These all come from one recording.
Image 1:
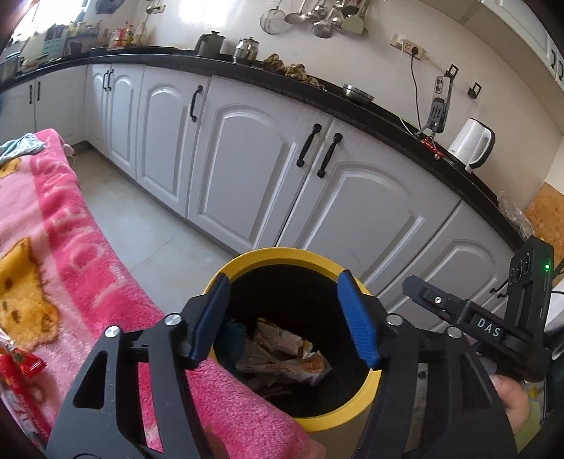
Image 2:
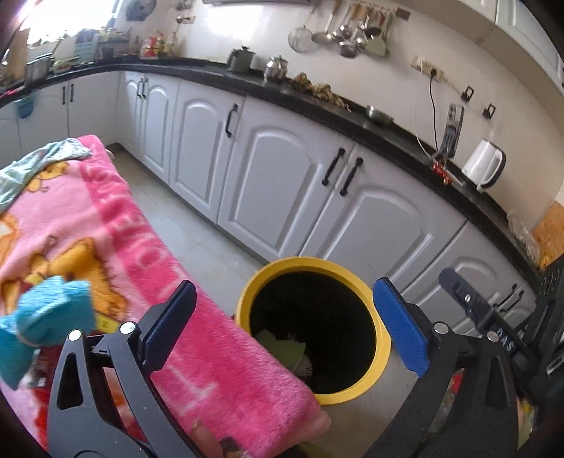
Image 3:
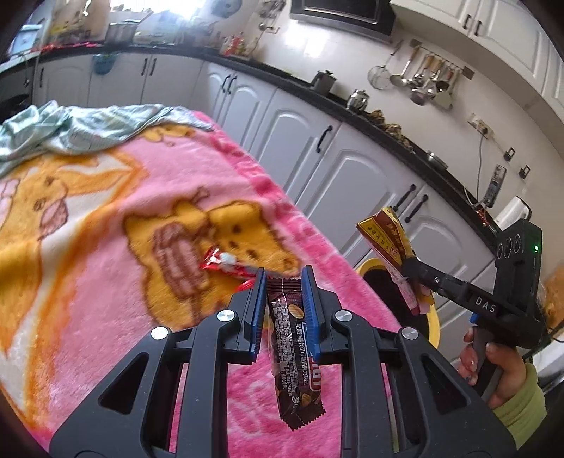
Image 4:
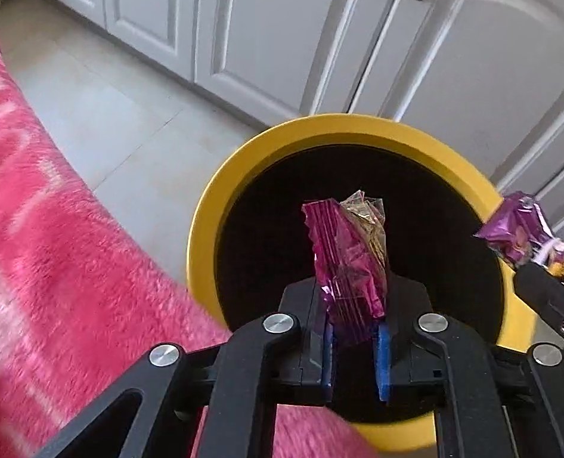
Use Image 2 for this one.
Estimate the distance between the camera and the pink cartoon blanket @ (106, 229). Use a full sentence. From where the picture was taken, the pink cartoon blanket @ (106, 229) is about 23.6 cm away.
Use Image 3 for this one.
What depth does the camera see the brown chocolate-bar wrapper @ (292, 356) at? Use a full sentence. The estimated depth of the brown chocolate-bar wrapper @ (292, 356) from the camera is 8.4 cm.
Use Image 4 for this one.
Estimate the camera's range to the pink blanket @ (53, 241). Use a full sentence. Relative to the camera, the pink blanket @ (53, 241) sits at a depth of 16.7 cm.
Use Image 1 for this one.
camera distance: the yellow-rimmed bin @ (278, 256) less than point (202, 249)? yes
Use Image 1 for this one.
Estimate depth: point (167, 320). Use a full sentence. The distance from the camera to point (167, 320) comes out to 7.2 cm.
